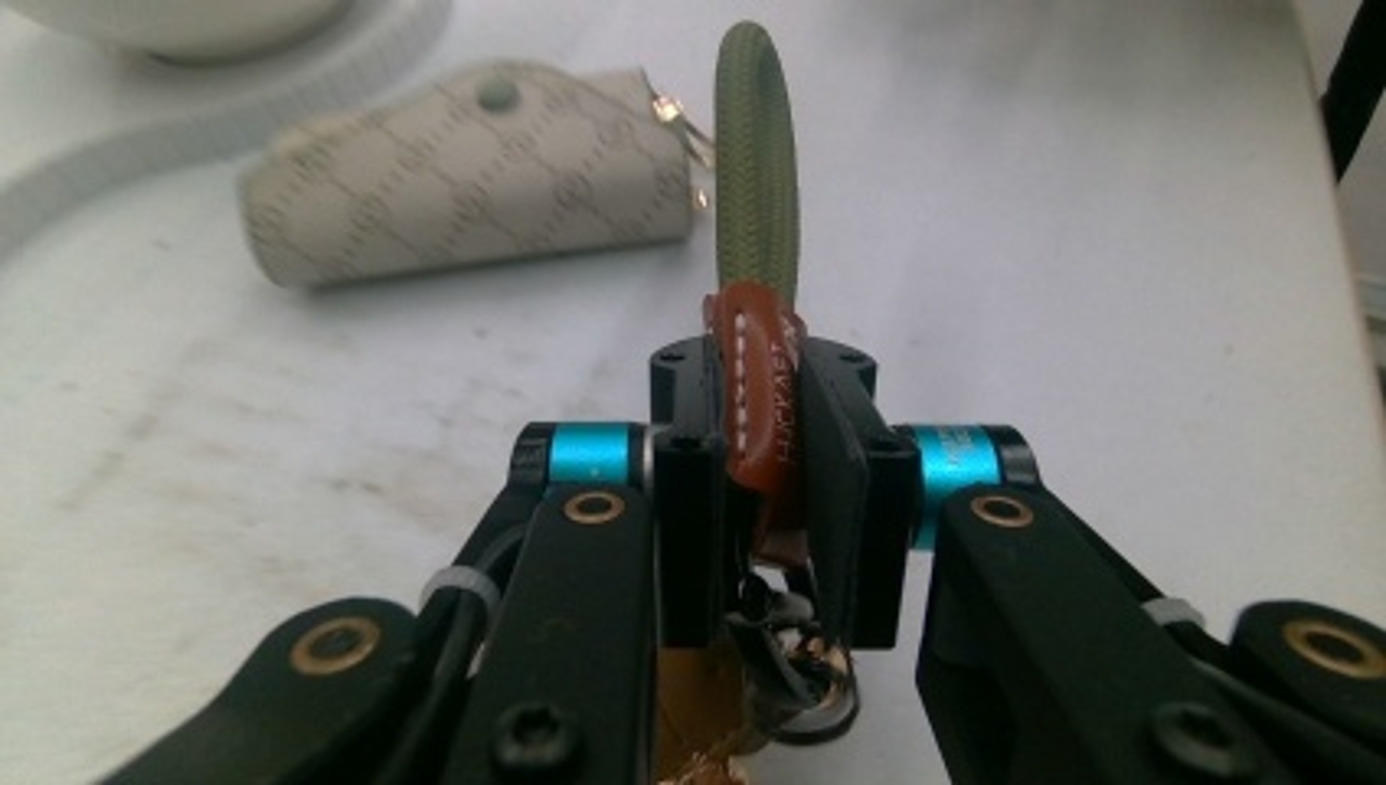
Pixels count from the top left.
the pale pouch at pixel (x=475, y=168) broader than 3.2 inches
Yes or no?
No.
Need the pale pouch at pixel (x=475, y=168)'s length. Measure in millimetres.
Approx. 109 millimetres.
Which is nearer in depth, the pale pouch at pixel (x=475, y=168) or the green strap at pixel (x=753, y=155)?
The green strap.
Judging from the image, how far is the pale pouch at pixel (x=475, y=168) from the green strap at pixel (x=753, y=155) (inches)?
Approx. 2.9 inches.
